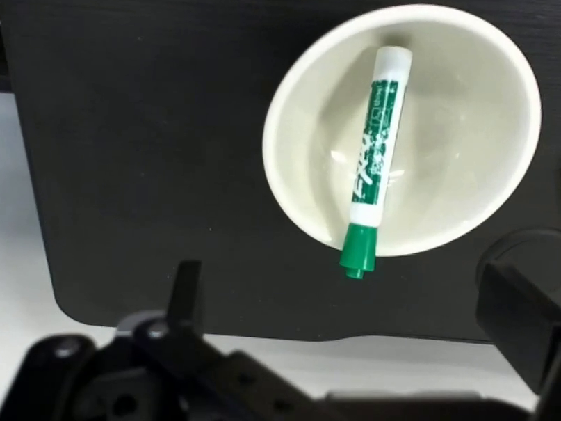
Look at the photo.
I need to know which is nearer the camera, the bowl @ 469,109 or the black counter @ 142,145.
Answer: bowl
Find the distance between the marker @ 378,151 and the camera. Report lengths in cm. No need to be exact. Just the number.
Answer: 25
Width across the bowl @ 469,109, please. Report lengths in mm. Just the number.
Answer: 124
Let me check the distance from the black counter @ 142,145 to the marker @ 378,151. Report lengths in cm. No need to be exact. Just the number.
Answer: 15
